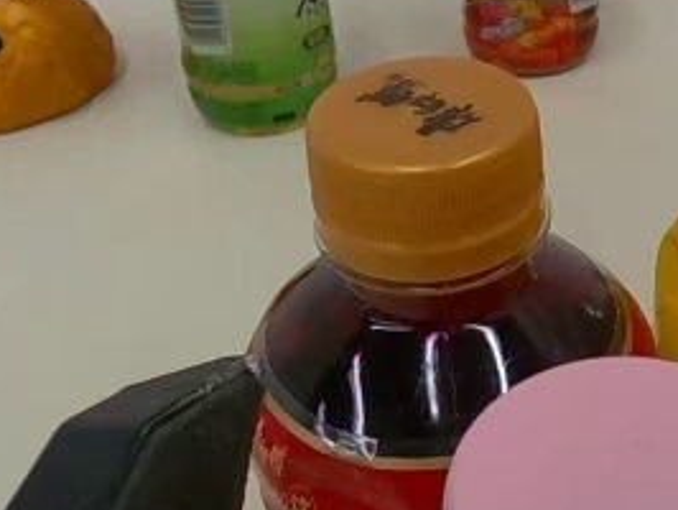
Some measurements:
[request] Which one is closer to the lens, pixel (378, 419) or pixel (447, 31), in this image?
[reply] Pixel (378, 419).
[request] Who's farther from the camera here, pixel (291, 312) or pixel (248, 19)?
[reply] Pixel (248, 19).
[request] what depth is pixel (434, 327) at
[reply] 5.1 in.
